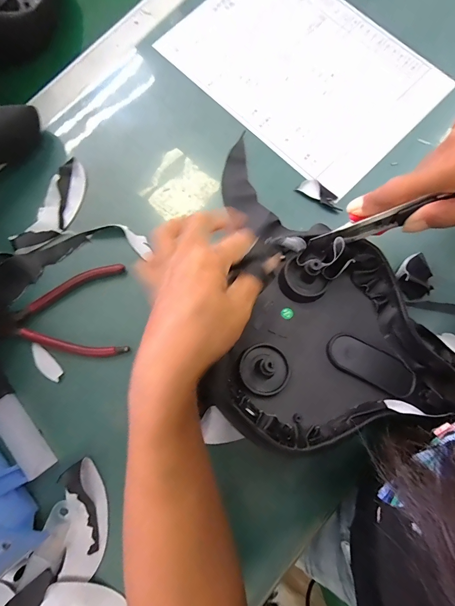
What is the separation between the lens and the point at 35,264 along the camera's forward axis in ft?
1.10

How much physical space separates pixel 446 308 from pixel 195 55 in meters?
0.40

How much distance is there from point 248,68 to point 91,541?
528 millimetres

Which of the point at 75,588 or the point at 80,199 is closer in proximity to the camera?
the point at 75,588

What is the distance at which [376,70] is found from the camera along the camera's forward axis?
38.2cm

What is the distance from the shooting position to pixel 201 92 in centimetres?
37.8

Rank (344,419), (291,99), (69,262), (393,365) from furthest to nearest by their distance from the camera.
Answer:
(291,99)
(69,262)
(393,365)
(344,419)

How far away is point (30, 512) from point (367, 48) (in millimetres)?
608

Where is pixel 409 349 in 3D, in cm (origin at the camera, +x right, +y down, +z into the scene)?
(15.0, 3.9, 25.9)

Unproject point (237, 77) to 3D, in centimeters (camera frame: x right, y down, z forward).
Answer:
(1.1, -26.7, 38.0)

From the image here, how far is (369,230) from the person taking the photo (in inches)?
10.28

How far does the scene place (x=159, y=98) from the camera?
37.9cm

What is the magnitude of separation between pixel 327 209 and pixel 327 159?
6.0cm

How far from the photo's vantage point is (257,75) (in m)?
0.38

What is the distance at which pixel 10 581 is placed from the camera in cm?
26.6

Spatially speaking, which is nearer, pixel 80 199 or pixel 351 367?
pixel 351 367

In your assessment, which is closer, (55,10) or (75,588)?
(75,588)

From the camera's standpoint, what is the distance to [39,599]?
0.26 m

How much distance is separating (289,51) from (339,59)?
0.201ft

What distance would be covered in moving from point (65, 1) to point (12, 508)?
25.58 inches

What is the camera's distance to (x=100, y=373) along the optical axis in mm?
310

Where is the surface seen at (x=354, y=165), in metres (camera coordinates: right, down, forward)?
(0.142, -0.153, 0.355)

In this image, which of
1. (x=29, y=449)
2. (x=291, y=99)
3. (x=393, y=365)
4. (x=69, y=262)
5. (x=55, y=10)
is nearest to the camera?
(x=393, y=365)
